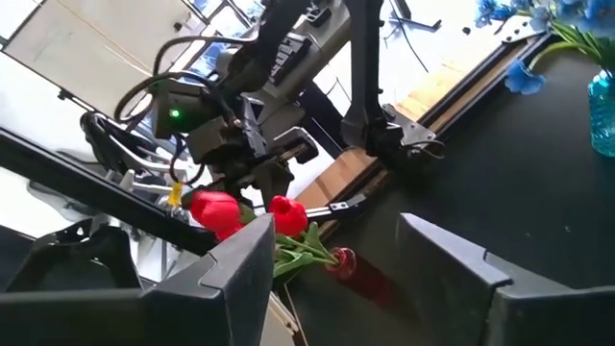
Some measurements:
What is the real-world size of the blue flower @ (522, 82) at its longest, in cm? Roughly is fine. 3
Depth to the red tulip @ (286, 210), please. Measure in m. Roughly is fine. 0.29
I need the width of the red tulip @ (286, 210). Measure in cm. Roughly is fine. 4
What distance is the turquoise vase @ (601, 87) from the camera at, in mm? 373
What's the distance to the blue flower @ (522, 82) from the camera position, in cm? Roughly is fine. 29
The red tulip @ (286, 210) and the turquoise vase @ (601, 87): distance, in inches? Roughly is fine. 16
